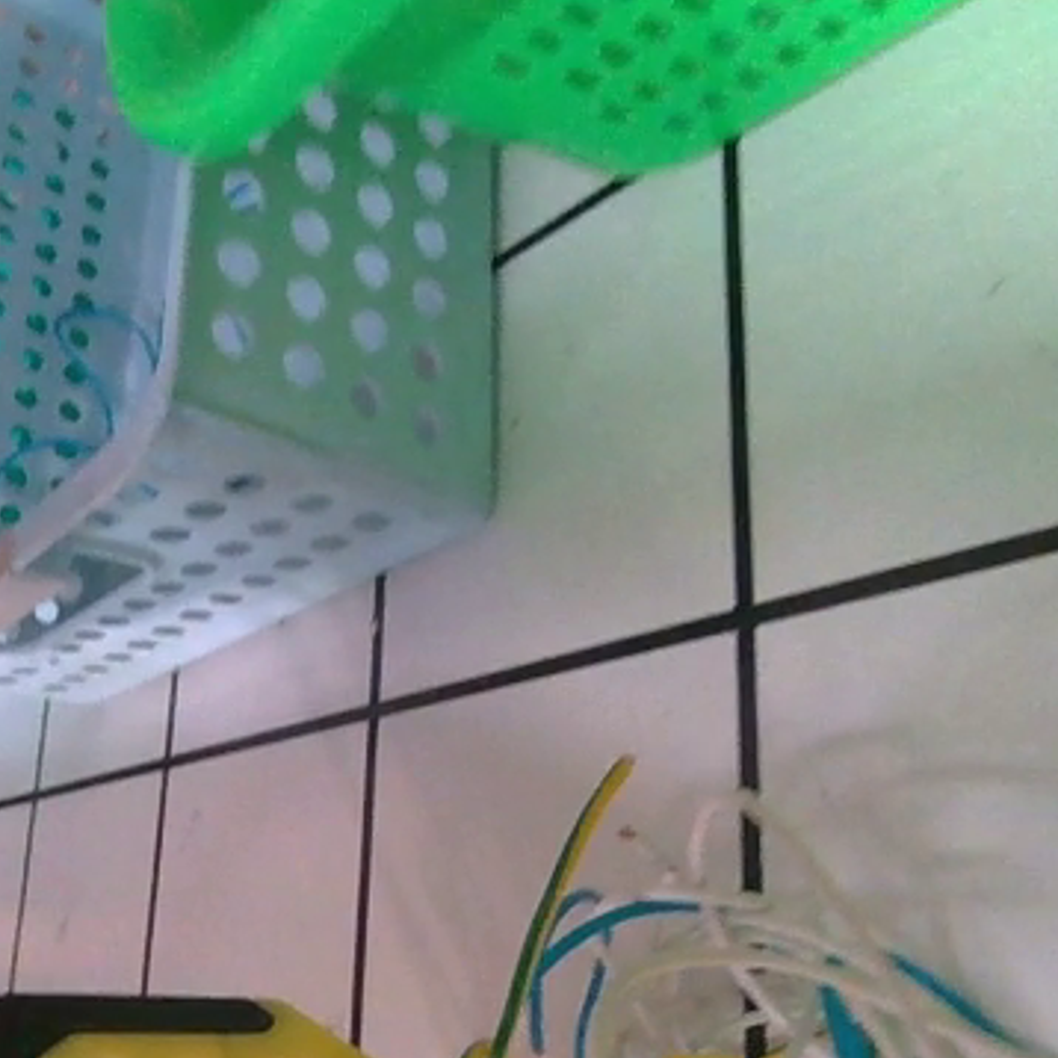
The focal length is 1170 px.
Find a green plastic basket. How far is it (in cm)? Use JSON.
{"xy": [613, 69], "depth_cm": 18.3}
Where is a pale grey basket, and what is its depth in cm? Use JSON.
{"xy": [184, 400], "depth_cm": 19.2}
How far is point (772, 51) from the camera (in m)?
0.18
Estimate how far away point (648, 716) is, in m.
0.20
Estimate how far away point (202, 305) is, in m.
0.20
